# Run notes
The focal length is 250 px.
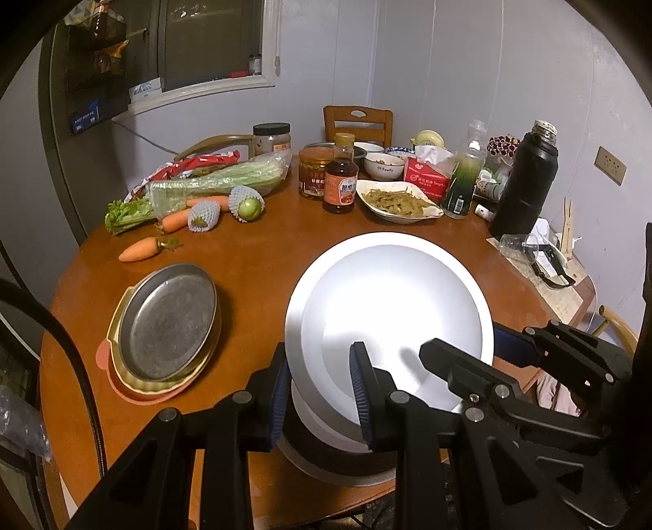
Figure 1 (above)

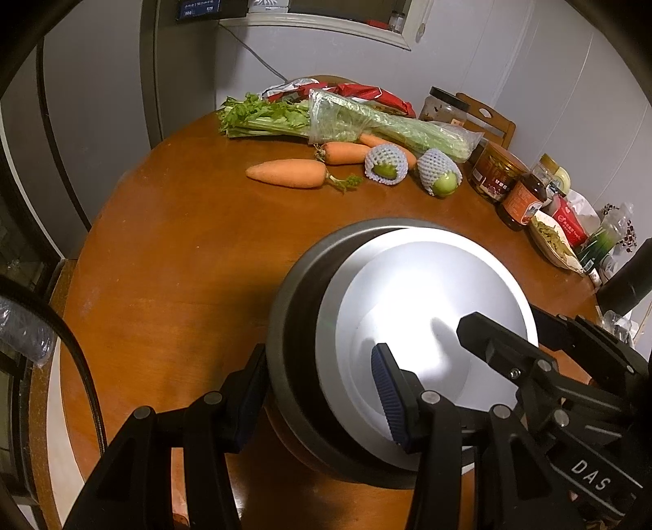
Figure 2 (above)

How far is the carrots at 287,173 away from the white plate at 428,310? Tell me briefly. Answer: I'd say 19.9 cm.
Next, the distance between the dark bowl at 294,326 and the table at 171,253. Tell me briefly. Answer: Around 15.2 cm, point to point.
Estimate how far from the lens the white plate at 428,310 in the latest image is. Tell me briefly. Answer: The camera is 13.7 cm from the white plate at 428,310 in the latest image.
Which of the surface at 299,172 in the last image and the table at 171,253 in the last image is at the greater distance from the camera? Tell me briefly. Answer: Farther: the surface at 299,172 in the last image
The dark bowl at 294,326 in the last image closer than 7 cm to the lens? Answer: No.
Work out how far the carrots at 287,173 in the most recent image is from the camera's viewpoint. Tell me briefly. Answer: It's about 24.6 cm away.
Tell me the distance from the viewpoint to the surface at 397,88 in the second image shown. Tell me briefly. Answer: About 96.1 cm.
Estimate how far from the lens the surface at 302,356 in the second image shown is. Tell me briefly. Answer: The depth is 10.5 cm.
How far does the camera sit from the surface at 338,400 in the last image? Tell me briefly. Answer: About 8.1 cm from the camera.
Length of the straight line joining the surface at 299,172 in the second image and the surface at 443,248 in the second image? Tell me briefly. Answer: Close to 18.8 cm.
